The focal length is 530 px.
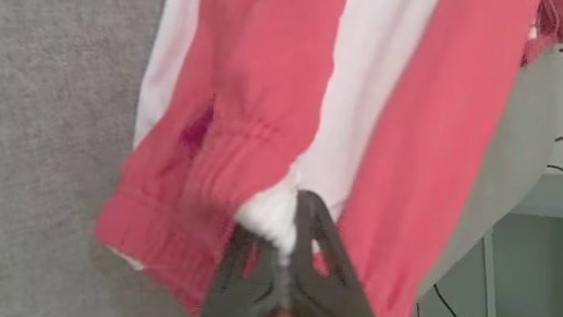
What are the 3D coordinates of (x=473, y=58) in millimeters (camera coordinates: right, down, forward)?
(64, -33, 176)

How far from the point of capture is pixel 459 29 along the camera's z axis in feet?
0.572

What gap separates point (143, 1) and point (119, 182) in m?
0.058

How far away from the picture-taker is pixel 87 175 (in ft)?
0.526

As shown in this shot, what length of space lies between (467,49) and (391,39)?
0.111 feet

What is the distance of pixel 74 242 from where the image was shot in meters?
0.159

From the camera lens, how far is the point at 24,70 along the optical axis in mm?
144

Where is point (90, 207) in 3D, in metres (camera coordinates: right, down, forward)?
(-0.058, 0.015, 0.162)

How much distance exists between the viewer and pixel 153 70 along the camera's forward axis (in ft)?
0.564

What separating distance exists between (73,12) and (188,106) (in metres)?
0.043

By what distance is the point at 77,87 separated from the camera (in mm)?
156

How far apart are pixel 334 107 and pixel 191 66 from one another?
6.2cm

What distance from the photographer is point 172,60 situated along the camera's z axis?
175 millimetres

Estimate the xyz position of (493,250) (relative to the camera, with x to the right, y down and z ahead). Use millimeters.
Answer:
(483, 208, 1205)

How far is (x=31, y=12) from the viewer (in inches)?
5.64

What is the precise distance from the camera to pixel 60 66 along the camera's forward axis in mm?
151
